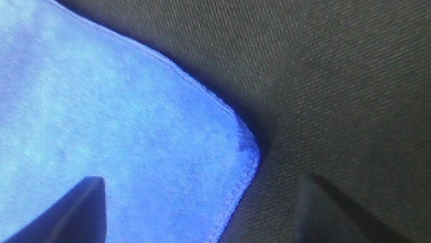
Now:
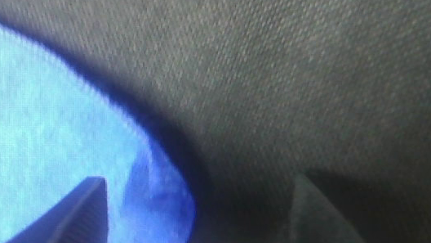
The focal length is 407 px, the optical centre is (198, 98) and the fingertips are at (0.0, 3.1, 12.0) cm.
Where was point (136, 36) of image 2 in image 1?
[221, 48]
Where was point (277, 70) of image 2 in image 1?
[315, 74]
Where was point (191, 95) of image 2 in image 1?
[257, 87]
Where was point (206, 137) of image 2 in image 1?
[267, 114]
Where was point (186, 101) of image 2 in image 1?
[254, 91]
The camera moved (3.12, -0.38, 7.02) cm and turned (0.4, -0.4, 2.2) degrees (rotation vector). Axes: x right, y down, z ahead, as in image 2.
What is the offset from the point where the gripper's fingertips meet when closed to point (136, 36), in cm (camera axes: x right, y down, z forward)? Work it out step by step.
Same point in image 1: (221, 48)
Lens distortion: small
With the camera's turn undone = (221, 48) rotated by (-0.4, 0.4, -2.2) degrees = (222, 50)
Disparity in x = 222 - 136 = 86 px
Pixels from centre = 222 - 198 = 24 px
Depth = (focal length × move right - pixels from centre × move ahead) / disparity = (407 × 3.12 - 24 × 7.02) / 86 = (1269.84 - 168.48) / 86 = 1101.36 / 86 = 12.8 cm
Right of the camera = (x - centre x) × depth / focal length = (136 - 198) × 12.8 / 407 = -1.9 cm
Down from the camera = (y - centre y) × depth / focal length = (36 - 98) × 12.8 / 407 = -1.9 cm
From the fingertips = (right, down, depth) - fingertips = (-1.9, -1.9, 12.8) - (0.0, 3.1, 12.0) = (-1.9, -5.0, 0.8) cm
Between the fingers? no
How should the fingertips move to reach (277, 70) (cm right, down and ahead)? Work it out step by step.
Same point in image 1: (315, 74)
Lens distortion: small
With the camera's turn undone = (315, 74) rotated by (-0.4, 0.4, -2.2) degrees = (317, 72)
Disparity in x = 317 - 277 = 40 px
Pixels from centre = 317 - 198 = 119 px
Depth = (focal length × move right - pixels from centre × move ahead) / disparity = (407 × 3.12 - 119 × 7.02) / 40 = (1269.84 - 835.38) / 40 = 434.46 / 40 = 10.9 cm
Right of the camera = (x - centre x) × depth / focal length = (277 - 198) × 10.9 / 407 = 2.1 cm
Down from the camera = (y - centre y) × depth / focal length = (70 - 98) × 10.9 / 407 = -0.7 cm
From the fingertips = (right, down, depth) - fingertips = (2.1, -0.7, 10.9) - (0.0, 3.1, 12.0) = (2.1, -3.8, -1.1) cm
Between the fingers? no
